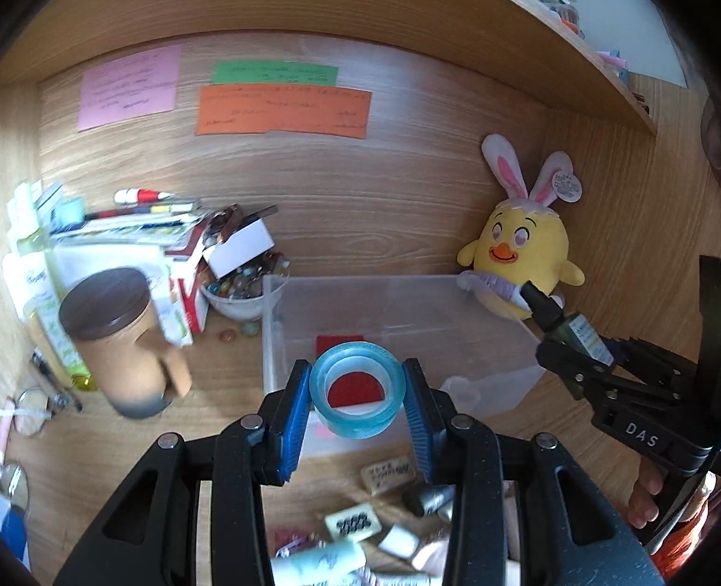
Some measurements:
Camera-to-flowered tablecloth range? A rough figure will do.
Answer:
flowered tablecloth not found
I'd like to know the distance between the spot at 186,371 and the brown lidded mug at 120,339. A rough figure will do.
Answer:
6 centimetres
